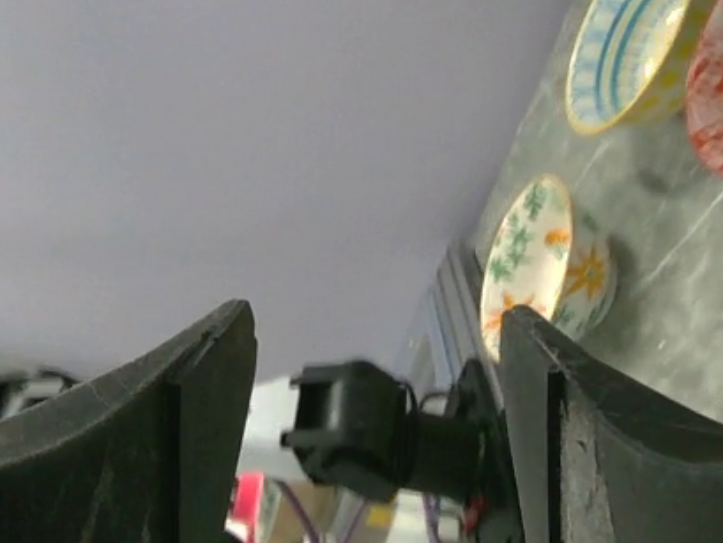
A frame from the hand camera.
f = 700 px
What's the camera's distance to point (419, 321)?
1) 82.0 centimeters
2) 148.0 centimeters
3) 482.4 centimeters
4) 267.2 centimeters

1) 82.0 centimeters

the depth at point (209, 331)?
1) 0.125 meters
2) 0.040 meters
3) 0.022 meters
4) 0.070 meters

1) 0.125 meters

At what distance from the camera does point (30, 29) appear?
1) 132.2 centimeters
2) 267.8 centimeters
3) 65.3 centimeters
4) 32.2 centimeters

3) 65.3 centimeters

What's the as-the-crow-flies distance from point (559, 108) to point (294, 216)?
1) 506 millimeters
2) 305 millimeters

2) 305 millimeters

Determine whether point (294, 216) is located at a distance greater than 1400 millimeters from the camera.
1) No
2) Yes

1) No

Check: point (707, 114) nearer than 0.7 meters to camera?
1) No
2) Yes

2) Yes

